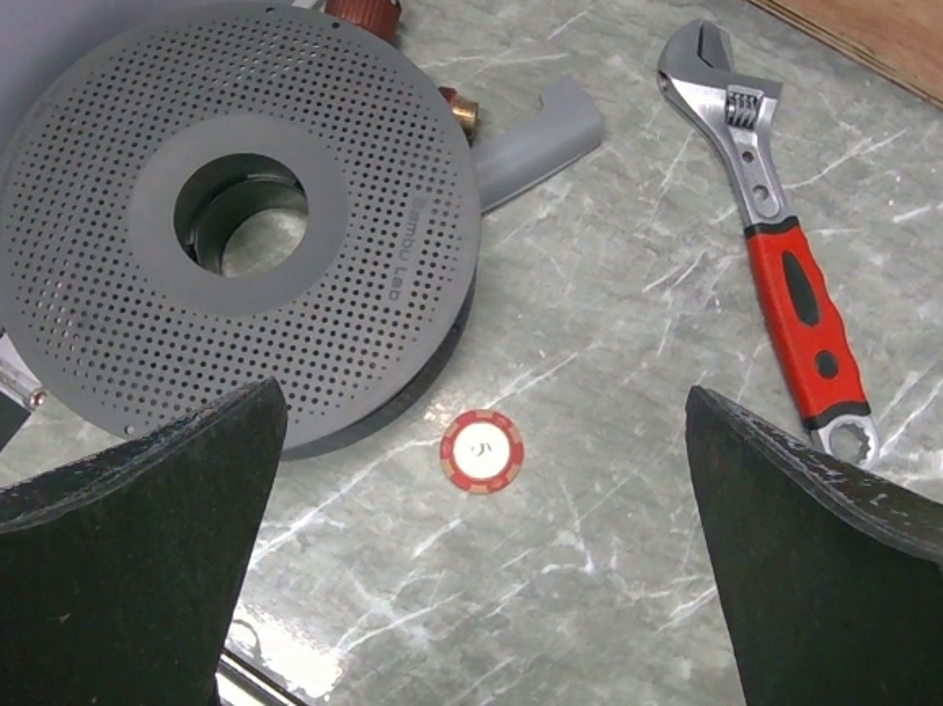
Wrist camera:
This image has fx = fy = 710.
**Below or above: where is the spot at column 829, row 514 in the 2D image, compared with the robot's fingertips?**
Below.

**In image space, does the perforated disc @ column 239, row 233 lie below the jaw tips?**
No.

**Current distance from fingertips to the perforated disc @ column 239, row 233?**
Approximately 0.254 meters.

